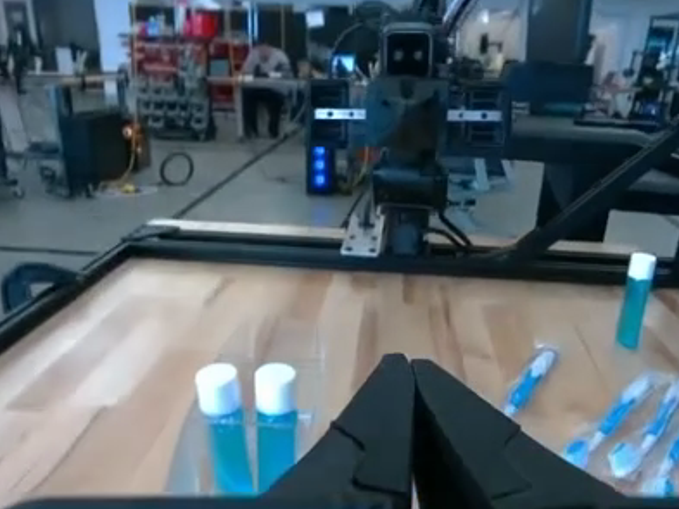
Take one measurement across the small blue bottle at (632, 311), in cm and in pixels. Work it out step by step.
True size ≈ 8.9 cm
Endpoints: (626, 347), (644, 253)
Size in pixels = √((644 - 626)² + (347 - 253)²) = 96 px
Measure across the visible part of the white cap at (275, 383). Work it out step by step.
True size ≈ 2.7 cm
Endpoints: (275, 363), (275, 414)
Size in pixels = 414 - 363 = 51 px
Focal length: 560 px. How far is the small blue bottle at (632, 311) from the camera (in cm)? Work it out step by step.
Distance = focal length × true size / size in pixels = 560 × 8.9 / 96 = 51.9 cm
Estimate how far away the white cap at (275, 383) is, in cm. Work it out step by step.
Distance = focal length × true size / size in pixels = 560 × 2.7 / 51 = 29.6 cm
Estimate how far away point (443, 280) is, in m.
0.662
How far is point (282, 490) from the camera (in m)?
0.059
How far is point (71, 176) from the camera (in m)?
3.474
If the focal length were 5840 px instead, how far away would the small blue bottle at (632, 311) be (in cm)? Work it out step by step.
Distance = focal length × true size / size in pixels = 5840 × 8.9 / 96 = 541.4 cm
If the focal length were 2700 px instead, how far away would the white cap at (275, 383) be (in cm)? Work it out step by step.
Distance = focal length × true size / size in pixels = 2700 × 2.7 / 51 = 142.9 cm
